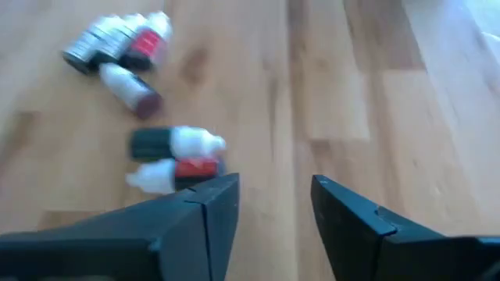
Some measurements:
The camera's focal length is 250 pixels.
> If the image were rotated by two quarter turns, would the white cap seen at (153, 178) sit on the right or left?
right
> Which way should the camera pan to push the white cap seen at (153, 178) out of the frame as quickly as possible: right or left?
right
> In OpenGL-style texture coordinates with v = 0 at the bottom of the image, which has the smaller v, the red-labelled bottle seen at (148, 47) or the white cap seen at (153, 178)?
the white cap
